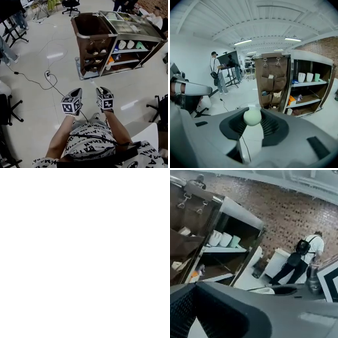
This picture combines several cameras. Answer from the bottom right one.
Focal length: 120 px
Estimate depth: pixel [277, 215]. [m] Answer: Estimated at 3.460 meters.
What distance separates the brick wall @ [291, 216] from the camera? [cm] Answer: Around 342.0 centimeters.
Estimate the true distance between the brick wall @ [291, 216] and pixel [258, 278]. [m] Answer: The distance is about 1.821 meters.
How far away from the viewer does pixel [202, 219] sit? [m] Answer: That's 0.484 meters.
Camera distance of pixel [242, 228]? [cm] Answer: Roughly 124.3 centimeters.
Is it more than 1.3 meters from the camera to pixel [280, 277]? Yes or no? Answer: Yes
